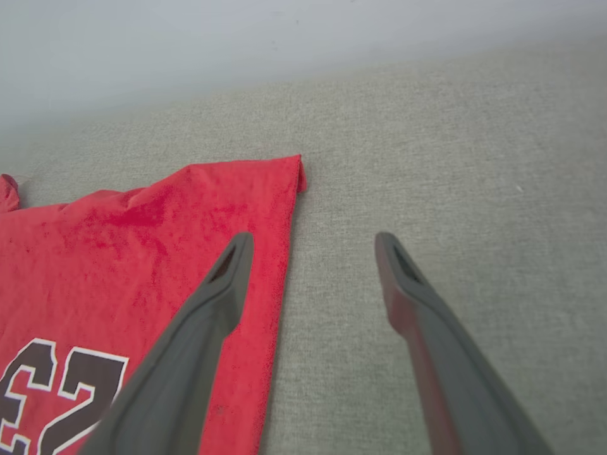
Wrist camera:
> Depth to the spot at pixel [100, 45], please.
About 40.3 cm.
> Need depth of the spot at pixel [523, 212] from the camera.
About 17.0 cm.
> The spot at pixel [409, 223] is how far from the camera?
About 18.2 cm.
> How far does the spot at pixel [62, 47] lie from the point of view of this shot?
About 40.5 cm.
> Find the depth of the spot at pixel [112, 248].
About 21.6 cm.
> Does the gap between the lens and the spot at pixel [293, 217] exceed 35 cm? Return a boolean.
False
